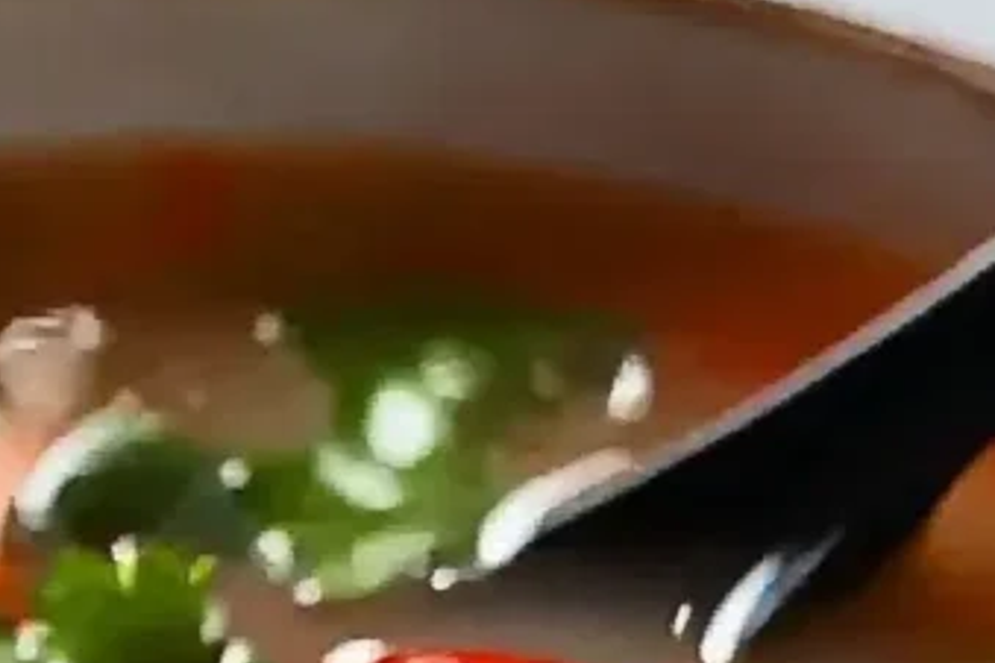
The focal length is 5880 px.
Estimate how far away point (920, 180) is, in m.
0.466
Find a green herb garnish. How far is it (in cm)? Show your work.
Pixel: (356, 467)
Edges: (48, 526), (609, 371)
Apparent span = √((609 - 48)² + (526 - 371)²) = 582 px
Physical span ≈ 4.6 cm
Distance from the camera = focal length × physical span / apparent span = 5880 × 4.6 / 582 = 46.5 cm
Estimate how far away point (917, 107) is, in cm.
46.2
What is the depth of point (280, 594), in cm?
45.2
